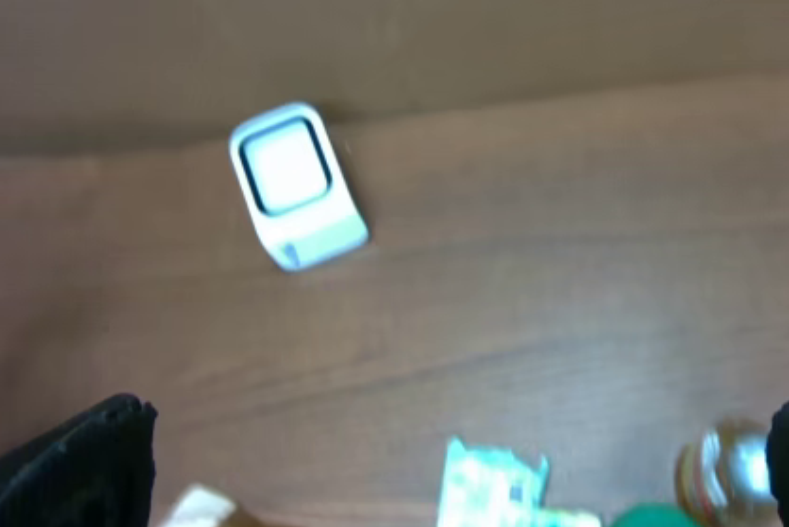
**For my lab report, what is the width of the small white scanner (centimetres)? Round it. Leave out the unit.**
9

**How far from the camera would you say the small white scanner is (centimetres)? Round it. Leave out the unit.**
54

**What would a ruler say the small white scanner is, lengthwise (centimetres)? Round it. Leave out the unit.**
15

